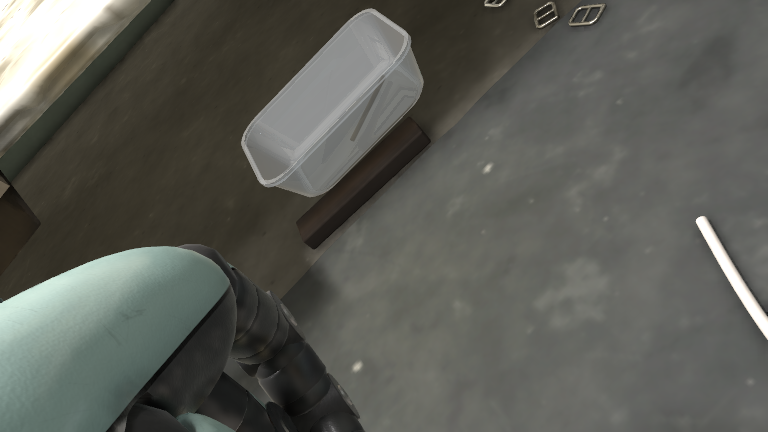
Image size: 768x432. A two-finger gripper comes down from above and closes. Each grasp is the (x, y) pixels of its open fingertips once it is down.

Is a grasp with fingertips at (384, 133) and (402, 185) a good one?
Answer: Yes

